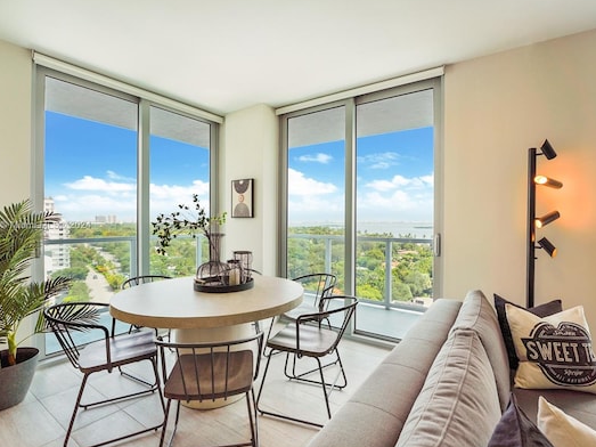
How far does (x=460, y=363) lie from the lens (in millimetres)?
998

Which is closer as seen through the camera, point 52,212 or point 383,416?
point 383,416

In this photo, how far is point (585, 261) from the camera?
218 cm

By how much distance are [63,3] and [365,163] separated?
9.03 feet

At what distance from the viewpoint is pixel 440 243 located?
2.83 meters

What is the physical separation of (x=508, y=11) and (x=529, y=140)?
0.95 metres

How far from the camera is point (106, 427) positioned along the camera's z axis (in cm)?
198

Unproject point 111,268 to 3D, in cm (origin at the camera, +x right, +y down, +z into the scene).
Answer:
(-194, 47, 332)

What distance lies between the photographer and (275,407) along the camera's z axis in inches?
84.5

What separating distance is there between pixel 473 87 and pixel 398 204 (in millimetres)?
1253

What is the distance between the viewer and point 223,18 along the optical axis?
7.14 ft

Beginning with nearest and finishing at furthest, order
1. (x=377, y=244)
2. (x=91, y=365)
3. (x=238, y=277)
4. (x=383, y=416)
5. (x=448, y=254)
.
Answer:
1. (x=383, y=416)
2. (x=91, y=365)
3. (x=238, y=277)
4. (x=448, y=254)
5. (x=377, y=244)

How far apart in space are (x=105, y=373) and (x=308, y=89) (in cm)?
329

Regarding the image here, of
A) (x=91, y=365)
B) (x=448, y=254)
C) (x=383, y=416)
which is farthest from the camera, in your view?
(x=448, y=254)

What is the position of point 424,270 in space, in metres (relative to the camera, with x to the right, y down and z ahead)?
(1.31, 0.49, 3.14)

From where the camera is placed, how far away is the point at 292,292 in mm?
2185

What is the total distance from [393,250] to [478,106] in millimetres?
1597

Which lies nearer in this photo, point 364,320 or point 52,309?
point 52,309

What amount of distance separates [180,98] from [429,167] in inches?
113

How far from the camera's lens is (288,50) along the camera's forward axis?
257cm

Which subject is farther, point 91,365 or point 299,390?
point 299,390

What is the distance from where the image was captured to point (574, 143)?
7.32 ft

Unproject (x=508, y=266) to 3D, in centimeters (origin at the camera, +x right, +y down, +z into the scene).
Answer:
(173, 35, 246)
